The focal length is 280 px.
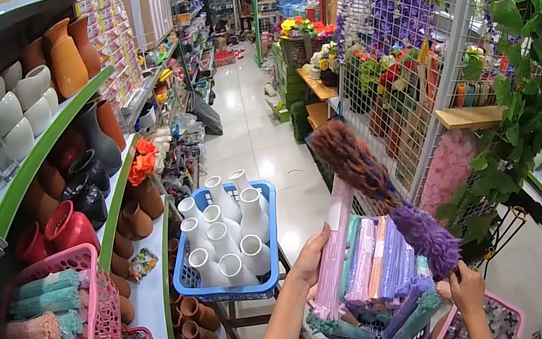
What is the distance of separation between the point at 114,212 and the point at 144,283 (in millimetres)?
401

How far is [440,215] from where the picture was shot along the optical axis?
0.858 metres

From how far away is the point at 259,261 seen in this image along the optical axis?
0.761 m

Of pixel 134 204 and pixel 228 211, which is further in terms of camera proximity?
pixel 134 204

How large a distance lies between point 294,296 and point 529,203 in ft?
7.637

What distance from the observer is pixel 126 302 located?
2.962 feet

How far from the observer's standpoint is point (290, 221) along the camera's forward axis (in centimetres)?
203.4

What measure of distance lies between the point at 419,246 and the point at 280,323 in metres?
0.281

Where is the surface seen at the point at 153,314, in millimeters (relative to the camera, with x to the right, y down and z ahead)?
(-494, 534, 895)

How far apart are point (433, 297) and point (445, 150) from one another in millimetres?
493

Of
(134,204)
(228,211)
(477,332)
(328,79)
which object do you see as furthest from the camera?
(328,79)

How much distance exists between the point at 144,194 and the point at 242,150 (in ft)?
4.887

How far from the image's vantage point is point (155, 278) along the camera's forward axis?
101.7 centimetres

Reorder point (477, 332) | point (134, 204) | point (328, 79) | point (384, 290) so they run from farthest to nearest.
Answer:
point (328, 79)
point (134, 204)
point (384, 290)
point (477, 332)

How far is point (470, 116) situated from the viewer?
665mm

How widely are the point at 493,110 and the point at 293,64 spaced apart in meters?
1.801

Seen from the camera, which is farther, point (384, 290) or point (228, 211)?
point (228, 211)

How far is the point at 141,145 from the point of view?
3.639 feet

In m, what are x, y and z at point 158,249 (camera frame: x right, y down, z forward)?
(-0.519, 0.333, 1.114)

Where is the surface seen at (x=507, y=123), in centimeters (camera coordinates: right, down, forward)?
(68.3, -16.5, 58.1)

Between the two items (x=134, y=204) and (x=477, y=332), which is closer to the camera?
(x=477, y=332)

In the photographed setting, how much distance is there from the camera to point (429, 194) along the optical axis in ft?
2.778

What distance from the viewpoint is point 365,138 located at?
1373 millimetres
